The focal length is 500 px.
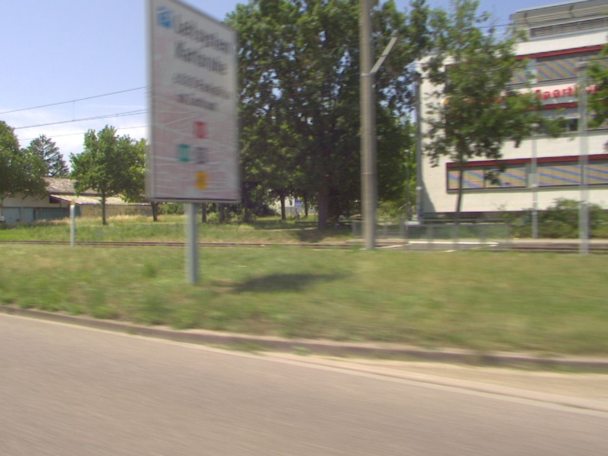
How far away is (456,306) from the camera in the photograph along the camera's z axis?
23.0 feet

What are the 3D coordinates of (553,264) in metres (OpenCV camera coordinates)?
(4.90, 0.70, 10.70)

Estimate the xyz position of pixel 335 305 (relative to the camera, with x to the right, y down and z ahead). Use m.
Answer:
(0.41, 1.01, 6.96)

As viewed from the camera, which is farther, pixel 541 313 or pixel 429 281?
pixel 429 281

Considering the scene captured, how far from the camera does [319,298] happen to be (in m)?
7.31

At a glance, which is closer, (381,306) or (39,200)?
(381,306)

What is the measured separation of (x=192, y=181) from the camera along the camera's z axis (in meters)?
8.47

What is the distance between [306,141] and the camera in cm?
2527

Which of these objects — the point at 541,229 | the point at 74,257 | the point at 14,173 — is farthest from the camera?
the point at 14,173

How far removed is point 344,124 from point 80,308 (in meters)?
19.0

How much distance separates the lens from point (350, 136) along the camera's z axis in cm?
2674

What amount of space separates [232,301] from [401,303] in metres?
2.34

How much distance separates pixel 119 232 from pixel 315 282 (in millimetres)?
21888

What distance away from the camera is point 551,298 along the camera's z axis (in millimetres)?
7810

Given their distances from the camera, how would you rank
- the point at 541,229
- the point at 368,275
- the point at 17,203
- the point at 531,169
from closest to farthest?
the point at 368,275, the point at 541,229, the point at 531,169, the point at 17,203

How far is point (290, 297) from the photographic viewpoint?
7.38m

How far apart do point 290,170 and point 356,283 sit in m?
19.7

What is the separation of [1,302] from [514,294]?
8.18m

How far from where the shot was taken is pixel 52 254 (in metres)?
13.3

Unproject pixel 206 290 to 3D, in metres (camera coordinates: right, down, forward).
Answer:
(-1.38, 0.84, 6.99)

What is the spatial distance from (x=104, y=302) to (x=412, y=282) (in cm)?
515

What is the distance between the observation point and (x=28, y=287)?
7.93 m

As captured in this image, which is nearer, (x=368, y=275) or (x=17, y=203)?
(x=368, y=275)
